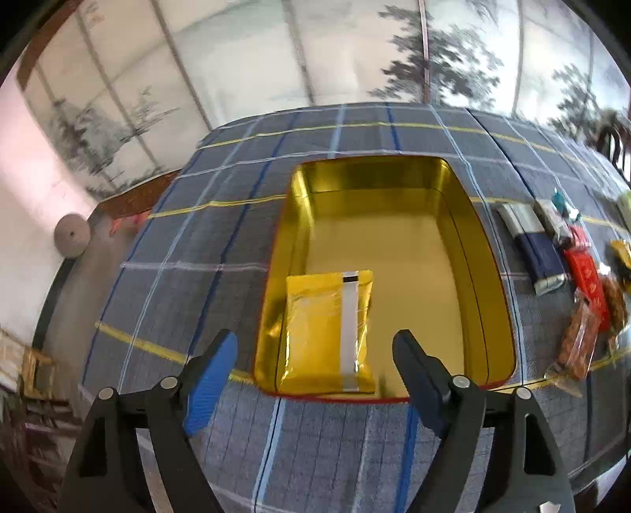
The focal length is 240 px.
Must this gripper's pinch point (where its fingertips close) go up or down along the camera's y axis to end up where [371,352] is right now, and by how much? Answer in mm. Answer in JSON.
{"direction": "down", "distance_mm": 33}

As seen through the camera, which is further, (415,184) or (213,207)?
(213,207)

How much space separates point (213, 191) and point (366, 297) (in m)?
0.308

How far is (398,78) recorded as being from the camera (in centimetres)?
70.0

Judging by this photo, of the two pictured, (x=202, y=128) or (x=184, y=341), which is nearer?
(x=184, y=341)

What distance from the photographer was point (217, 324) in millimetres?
222

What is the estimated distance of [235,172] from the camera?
37.6 cm

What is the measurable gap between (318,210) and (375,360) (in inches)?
7.06

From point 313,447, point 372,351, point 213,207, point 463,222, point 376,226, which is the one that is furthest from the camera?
point 213,207

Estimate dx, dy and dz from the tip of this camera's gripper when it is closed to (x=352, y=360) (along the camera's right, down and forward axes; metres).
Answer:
(0.026, 0.028, 0.027)

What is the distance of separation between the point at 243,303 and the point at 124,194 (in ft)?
5.972

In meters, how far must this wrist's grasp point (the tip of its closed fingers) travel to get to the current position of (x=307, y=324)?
0.054

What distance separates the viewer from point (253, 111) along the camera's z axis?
2.971 feet

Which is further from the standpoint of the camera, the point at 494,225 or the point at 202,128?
the point at 202,128

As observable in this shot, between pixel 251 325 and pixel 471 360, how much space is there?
0.195 meters

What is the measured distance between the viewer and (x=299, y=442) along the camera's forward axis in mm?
150

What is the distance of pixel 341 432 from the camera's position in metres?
0.151

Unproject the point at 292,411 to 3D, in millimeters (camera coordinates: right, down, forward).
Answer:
(-18, 112, 167)

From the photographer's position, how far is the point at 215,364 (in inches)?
3.32

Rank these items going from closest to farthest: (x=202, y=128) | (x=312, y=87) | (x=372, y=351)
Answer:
(x=372, y=351) → (x=312, y=87) → (x=202, y=128)

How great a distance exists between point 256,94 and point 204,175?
0.721 m

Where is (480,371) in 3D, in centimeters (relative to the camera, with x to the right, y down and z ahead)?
(13.3, 8.3, 14.9)

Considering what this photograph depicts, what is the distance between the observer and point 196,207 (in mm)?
344

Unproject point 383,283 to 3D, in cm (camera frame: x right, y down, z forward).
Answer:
(6.3, 1.4, 21.5)

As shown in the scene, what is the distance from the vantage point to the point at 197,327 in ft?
0.736

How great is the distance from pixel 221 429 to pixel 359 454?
0.114 metres

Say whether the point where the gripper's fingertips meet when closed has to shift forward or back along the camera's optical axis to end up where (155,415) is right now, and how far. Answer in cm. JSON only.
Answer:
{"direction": "back", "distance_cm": 7.9}
